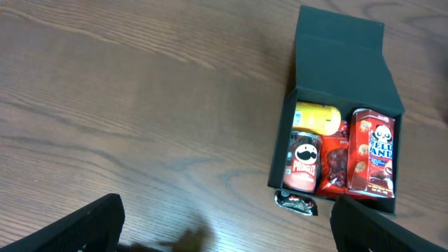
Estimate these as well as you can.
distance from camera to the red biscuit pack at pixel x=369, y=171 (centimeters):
37
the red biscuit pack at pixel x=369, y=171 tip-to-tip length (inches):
6
